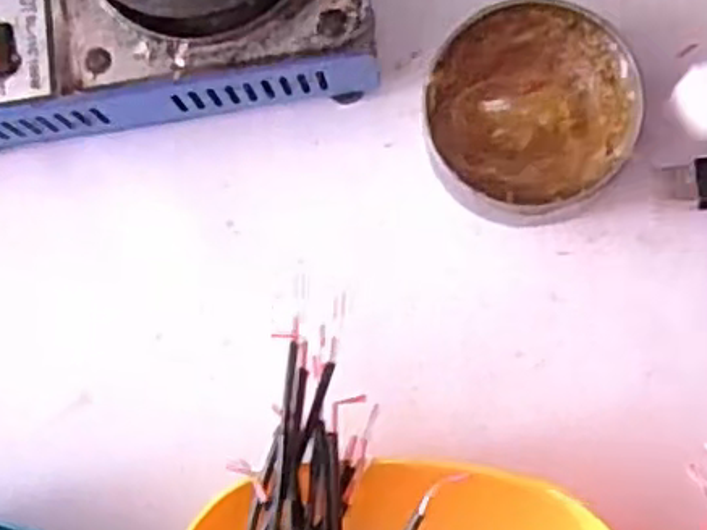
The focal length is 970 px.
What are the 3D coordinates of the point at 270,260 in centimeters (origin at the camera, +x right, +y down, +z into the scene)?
(-2.7, -0.1, 31.9)

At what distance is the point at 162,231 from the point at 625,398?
15.9 centimetres

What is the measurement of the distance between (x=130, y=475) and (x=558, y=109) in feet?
0.596

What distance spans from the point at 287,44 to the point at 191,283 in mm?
86

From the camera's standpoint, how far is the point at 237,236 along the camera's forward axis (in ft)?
1.054

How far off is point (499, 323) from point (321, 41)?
0.103 meters

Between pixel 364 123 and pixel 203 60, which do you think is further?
pixel 364 123

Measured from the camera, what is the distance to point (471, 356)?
0.304 meters

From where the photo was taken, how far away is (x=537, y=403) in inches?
11.80

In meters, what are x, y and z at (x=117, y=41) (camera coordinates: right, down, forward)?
(-0.070, -0.066, 0.289)

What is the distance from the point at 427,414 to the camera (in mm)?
301

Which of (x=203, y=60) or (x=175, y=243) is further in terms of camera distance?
(x=175, y=243)

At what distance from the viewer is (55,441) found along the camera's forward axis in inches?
12.55

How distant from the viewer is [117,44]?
0.288m

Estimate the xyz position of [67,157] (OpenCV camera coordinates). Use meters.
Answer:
(-0.099, -0.037, 0.333)

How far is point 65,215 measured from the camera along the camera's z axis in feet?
1.086

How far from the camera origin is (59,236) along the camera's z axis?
32.9 cm

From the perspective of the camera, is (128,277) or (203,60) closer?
(203,60)

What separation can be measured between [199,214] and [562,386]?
0.130m

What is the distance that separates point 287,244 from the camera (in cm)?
32.0

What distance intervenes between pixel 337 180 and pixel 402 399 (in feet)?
0.247
